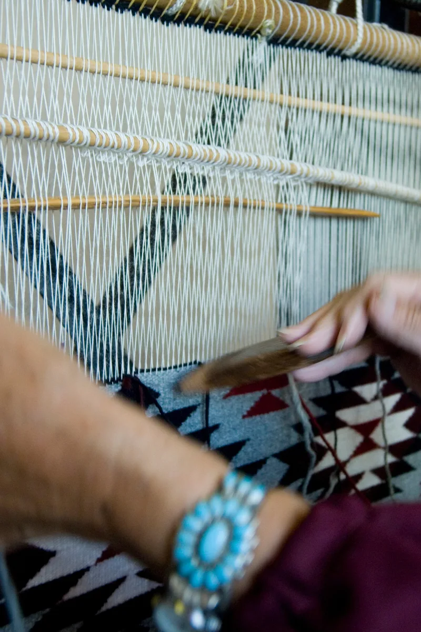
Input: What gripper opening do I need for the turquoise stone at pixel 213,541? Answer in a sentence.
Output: To grasp the turquoise stone at pixel 213,541, the gripper must open about 1 centimeter.
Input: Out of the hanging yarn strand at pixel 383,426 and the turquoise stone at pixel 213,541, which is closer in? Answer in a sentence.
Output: In the depth comparison of the hanging yarn strand at pixel 383,426 and the turquoise stone at pixel 213,541, the closer one is the turquoise stone.
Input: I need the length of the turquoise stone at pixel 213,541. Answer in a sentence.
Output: The physical length of the turquoise stone at pixel 213,541 comes to roughly 2 centimeters.
